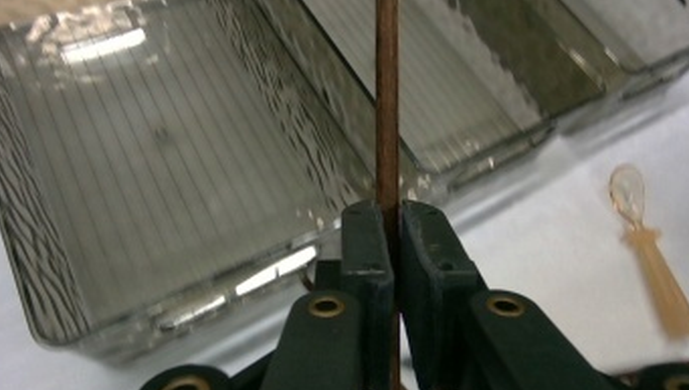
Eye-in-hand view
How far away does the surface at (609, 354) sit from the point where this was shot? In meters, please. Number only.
0.274

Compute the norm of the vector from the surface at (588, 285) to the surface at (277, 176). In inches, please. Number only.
8.9

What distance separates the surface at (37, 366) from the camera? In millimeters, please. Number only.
221

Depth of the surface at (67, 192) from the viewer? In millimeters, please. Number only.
263

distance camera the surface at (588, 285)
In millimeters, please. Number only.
296

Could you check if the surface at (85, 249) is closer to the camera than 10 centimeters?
No

